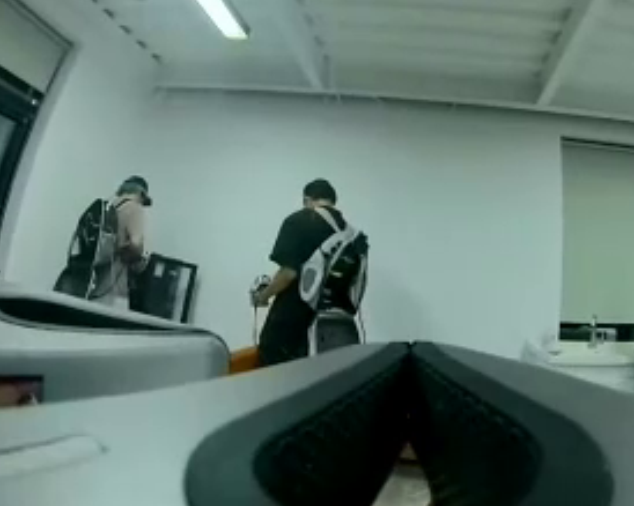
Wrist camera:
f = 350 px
Of the surface at 188,269 and the surface at 618,257, the one sitting further away is the surface at 188,269.
Looking at the surface at 257,169 and the surface at 565,345, the camera sits closer to the surface at 565,345.
In the real scene, the surface at 257,169 and the surface at 618,257 are separated by 3.05 m, point to point.
The segment joining the surface at 424,333 and the surface at 350,139 has a length of 1.62 m.
